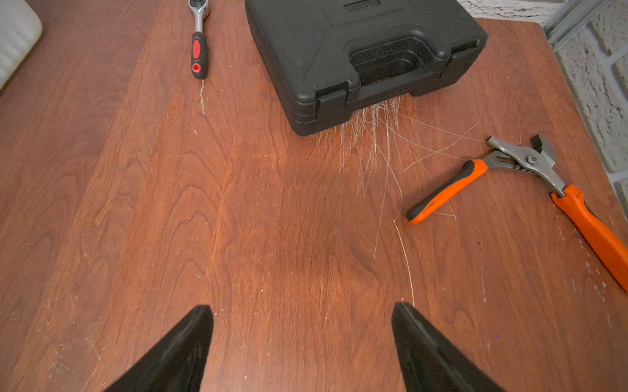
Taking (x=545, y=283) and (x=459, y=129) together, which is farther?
(x=459, y=129)

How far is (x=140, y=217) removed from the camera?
0.742 feet

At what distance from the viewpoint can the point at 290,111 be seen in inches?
8.98

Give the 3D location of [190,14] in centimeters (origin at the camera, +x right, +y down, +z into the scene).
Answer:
(-17.4, -25.1, 33.0)

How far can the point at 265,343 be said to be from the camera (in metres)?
0.190

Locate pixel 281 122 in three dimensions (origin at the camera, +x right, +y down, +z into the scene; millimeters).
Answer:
(-31, -80, 265)

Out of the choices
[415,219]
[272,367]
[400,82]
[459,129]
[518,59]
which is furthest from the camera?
[518,59]

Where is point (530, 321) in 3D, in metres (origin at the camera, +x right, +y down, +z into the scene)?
(0.204, 0.109, 0.200)

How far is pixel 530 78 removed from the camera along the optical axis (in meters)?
0.303

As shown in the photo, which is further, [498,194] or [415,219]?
[498,194]

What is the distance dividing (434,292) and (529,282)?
95 millimetres

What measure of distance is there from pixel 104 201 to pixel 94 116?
0.368 ft

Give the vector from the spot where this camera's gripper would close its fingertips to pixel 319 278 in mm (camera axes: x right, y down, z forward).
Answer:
(11, 24, 113)

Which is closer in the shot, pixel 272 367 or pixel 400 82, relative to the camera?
pixel 272 367

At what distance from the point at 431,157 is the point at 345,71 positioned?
5.27 inches

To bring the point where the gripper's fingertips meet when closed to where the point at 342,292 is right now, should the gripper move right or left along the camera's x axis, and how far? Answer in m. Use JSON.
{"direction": "right", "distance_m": 0.032}

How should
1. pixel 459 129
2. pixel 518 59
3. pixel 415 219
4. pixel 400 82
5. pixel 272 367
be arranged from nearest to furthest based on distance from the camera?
pixel 272 367
pixel 415 219
pixel 400 82
pixel 459 129
pixel 518 59

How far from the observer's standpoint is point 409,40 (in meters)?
0.237

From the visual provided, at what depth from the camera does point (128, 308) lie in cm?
19.8

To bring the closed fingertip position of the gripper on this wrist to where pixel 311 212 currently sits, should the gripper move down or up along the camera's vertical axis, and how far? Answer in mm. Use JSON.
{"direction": "up", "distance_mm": 33}

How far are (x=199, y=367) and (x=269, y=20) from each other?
10.87 inches

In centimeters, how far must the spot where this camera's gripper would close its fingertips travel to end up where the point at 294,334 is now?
11.7

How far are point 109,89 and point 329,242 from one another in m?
0.330

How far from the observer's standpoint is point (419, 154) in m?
0.253

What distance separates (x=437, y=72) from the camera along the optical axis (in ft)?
0.787

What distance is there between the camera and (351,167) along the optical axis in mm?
246

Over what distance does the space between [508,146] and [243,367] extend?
0.343 metres
